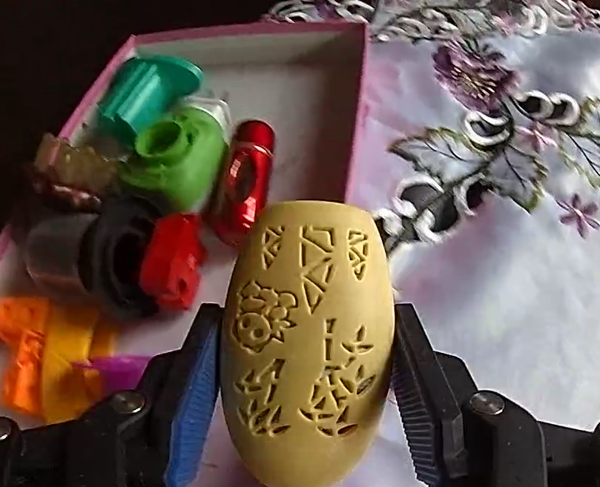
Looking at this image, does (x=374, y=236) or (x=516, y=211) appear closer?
(x=374, y=236)

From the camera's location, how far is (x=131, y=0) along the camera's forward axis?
42.0cm

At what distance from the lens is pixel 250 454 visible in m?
0.100

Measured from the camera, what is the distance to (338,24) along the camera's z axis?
27.9 cm

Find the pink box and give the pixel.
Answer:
(349, 112)

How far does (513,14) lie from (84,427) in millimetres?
383

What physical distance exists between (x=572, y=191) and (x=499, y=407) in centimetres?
19.2

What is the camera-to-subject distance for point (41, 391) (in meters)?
0.178

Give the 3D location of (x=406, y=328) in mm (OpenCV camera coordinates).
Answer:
(26, 21, 111)

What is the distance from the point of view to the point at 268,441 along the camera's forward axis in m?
0.098

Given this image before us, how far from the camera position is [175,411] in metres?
0.081

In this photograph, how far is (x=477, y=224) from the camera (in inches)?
8.85

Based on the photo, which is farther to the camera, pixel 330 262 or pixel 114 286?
pixel 114 286

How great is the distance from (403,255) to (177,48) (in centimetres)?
22.9

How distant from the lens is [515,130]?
256 millimetres

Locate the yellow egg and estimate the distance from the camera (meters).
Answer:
(308, 348), 0.103 meters

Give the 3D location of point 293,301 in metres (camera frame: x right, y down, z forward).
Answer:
(-0.002, 0.014, 0.107)

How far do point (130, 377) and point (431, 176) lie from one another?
0.184m

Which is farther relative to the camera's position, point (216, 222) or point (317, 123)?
point (317, 123)
